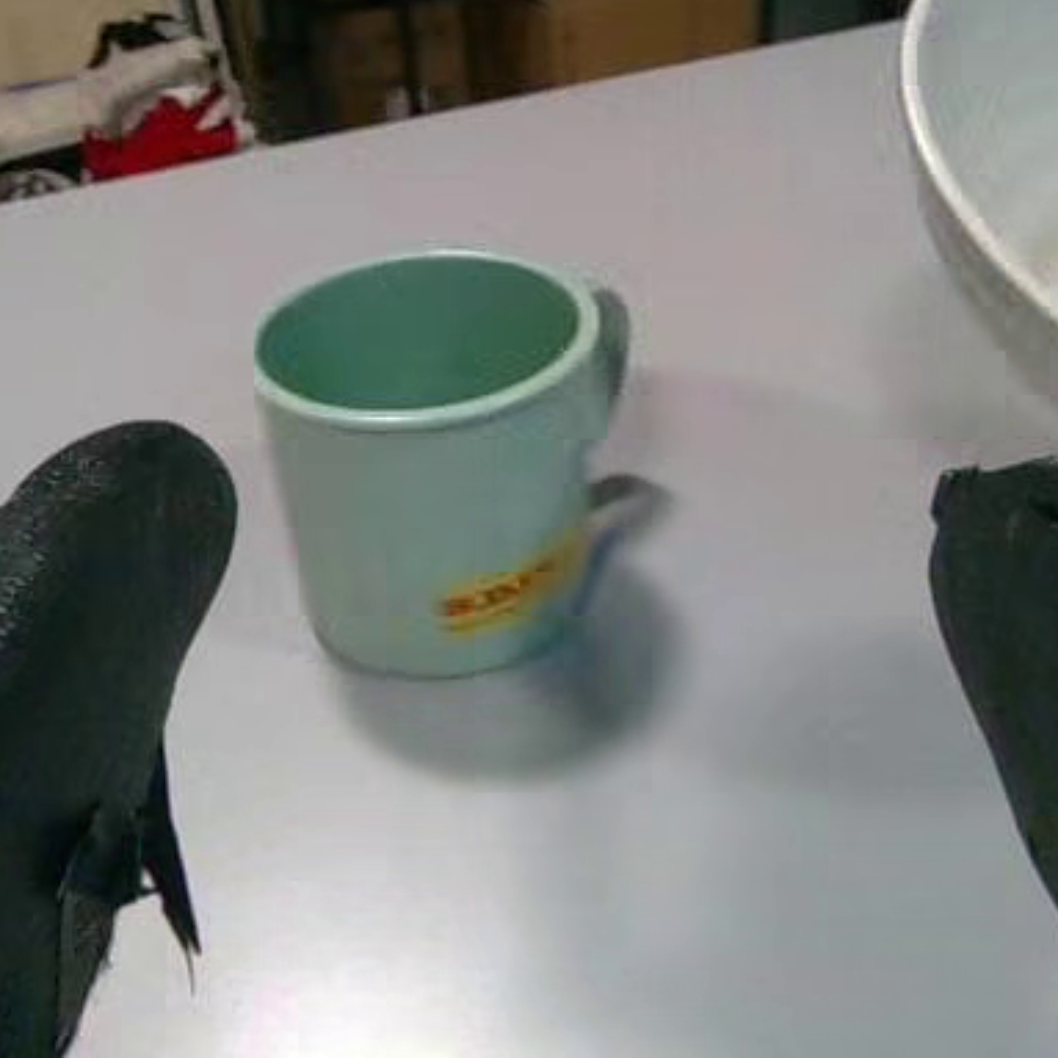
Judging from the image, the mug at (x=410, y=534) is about 104 mm long.
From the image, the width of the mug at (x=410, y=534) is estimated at 68 mm.
